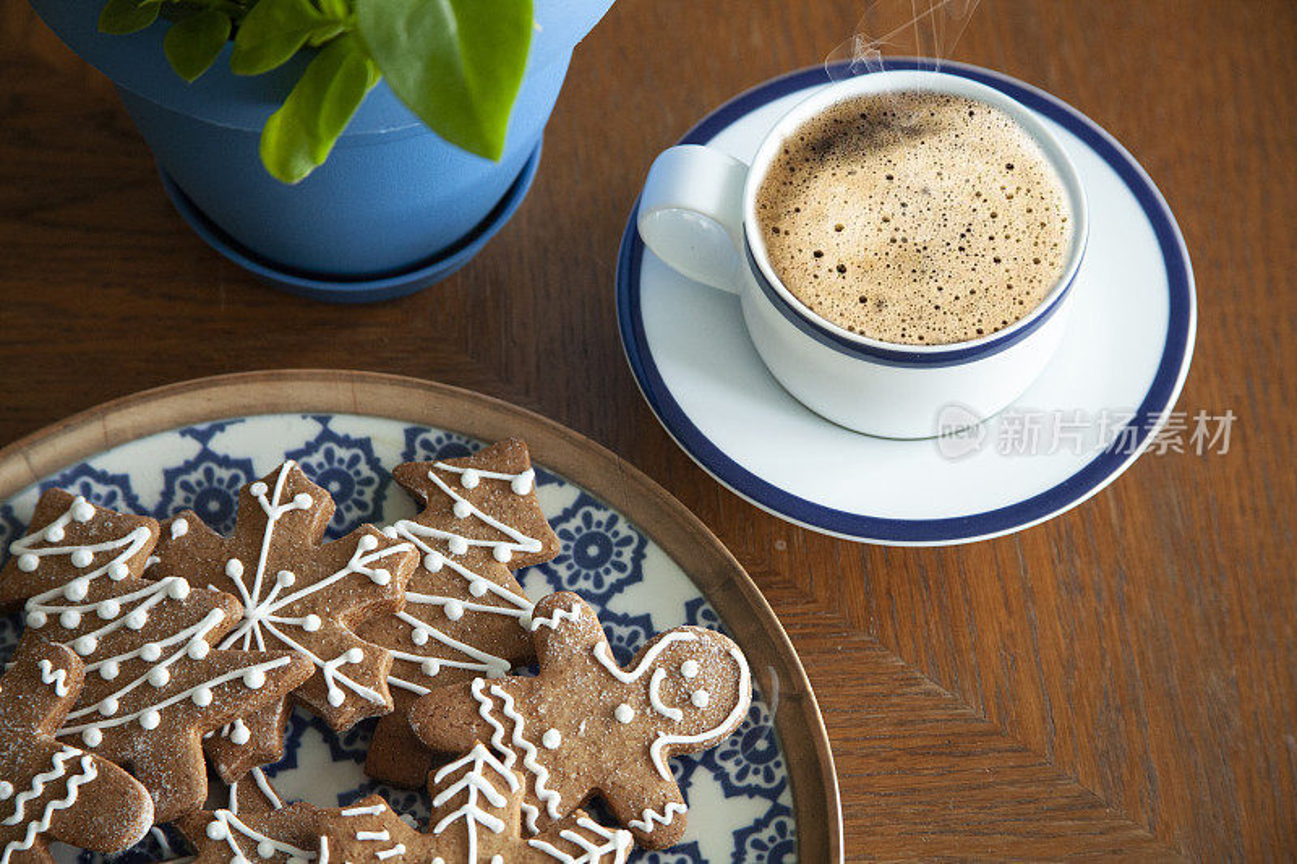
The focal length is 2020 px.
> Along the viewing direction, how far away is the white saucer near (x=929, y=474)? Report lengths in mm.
545
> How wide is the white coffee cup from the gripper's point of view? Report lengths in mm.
95
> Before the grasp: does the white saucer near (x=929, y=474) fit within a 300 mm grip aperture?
Yes.
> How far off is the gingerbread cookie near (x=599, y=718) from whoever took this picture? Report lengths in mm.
513
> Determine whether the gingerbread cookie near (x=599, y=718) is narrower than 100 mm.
Yes.
